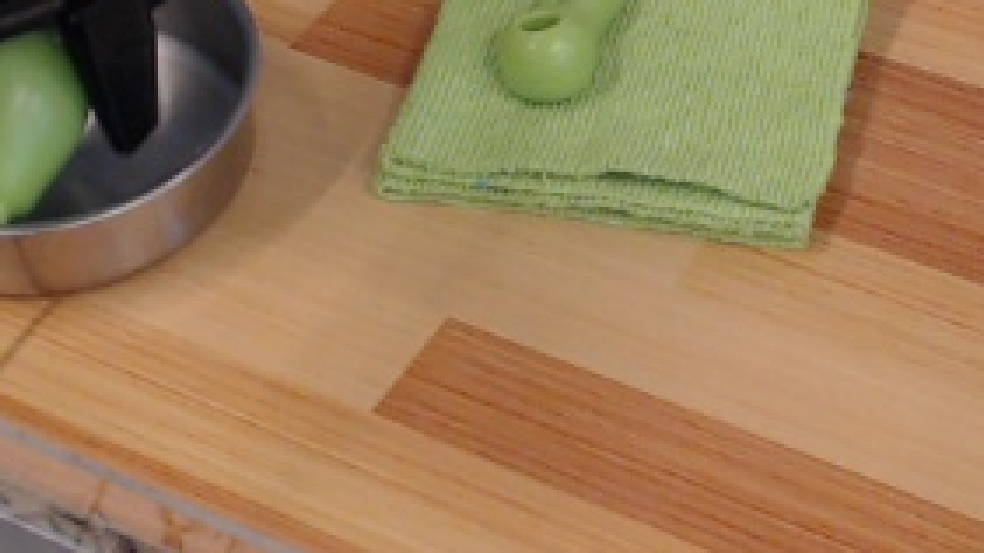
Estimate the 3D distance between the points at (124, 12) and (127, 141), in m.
0.040
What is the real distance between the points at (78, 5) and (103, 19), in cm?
0.7
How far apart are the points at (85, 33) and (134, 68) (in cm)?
1.3
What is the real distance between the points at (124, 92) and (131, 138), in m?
0.015
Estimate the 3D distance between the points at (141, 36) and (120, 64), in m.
0.008
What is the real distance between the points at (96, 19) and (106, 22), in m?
0.003
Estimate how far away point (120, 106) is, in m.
0.470
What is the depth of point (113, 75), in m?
0.461
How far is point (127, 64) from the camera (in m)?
0.461
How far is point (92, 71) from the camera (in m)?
0.475
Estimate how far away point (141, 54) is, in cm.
46.1
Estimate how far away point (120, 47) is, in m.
0.456
